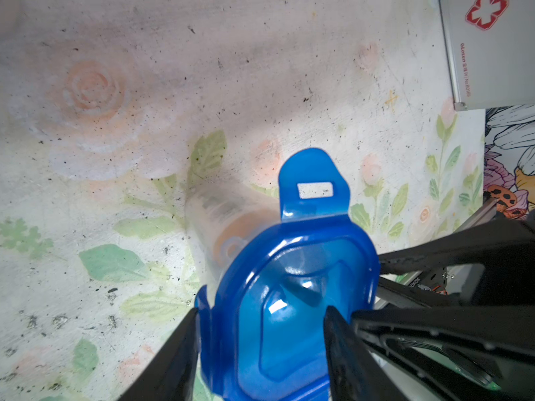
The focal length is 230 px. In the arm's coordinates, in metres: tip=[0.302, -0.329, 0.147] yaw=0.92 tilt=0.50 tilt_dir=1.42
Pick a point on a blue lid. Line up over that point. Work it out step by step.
Blue lid: at (306, 266)
Spot straight below the gripper: (265, 321)
Gap right in the image ~ 0.019 m
Gap up in the image ~ 0.020 m
Image right, in the arm's axes = (cos(yaw), sin(yaw)) = (cos(0.92), sin(0.92)) = (0.606, 0.796)
Image up, in the arm's axes = (-sin(yaw), cos(yaw)) = (-0.796, 0.606)
Move = gap right * image right + gap up * image up = 0.019 * (0.606, 0.796) + 0.020 * (-0.796, 0.606) = (-0.004, 0.027) m
New position = tip + move = (0.302, -0.329) + (-0.004, 0.027) = (0.298, -0.302) m
Length of the move = sqrt((-0.004)**2 + 0.027**2) = 0.027 m
Lined up to begin with (within 0.02 m)? 0.027 >= 0.02, so no
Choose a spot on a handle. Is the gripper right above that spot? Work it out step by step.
Handle: at (309, 167)
Spot straight below the gripper: (265, 321)
Gap right in the image ~ 0.022 m
Gap up in the image ~ 0.058 m
Image right, in the arm's axes = (cos(yaw), sin(yaw)) = (cos(0.92), sin(0.92)) = (0.606, 0.796)
Image up, in the arm's axes = (-sin(yaw), cos(yaw)) = (-0.796, 0.606)
Move = gap right * image right + gap up * image up = 0.022 * (0.606, 0.796) + 0.058 * (-0.796, 0.606) = (-0.033, 0.053) m
New position = tip + move = (0.302, -0.329) + (-0.033, 0.053) = (0.269, -0.276) m
Length of the move = sqrt((-0.033)**2 + 0.053**2) = 0.062 m
Lined up (within 0.02 m)? 0.062 >= 0.02, so no
